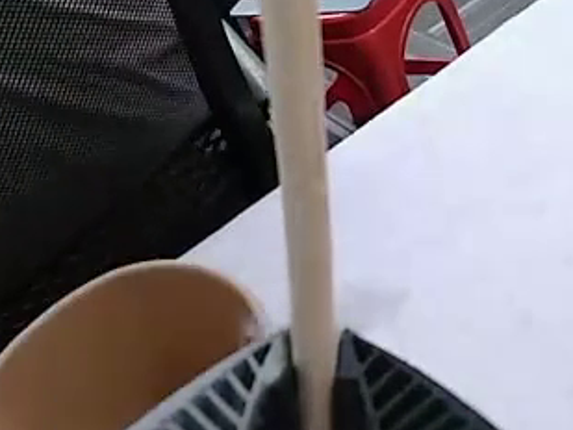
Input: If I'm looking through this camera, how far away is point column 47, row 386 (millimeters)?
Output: Around 217 mm.
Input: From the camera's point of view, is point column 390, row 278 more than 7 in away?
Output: Yes.
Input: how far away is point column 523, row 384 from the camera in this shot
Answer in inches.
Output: Around 13.0 in.
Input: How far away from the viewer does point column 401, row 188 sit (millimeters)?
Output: Around 418 mm.
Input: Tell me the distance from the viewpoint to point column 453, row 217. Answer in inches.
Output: Around 15.6 in.
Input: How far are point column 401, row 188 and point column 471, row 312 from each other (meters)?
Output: Around 0.084 m.
